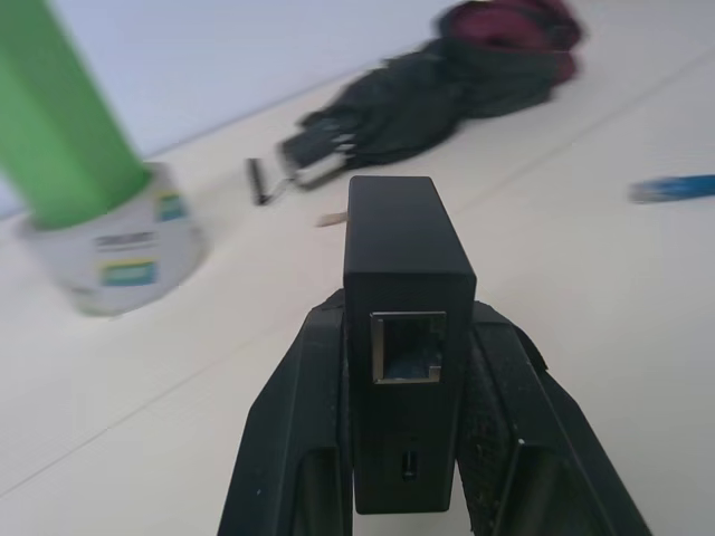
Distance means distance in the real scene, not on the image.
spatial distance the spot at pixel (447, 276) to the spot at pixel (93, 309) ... 28cm
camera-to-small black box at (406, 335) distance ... 7cm
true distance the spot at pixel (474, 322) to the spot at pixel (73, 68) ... 28cm
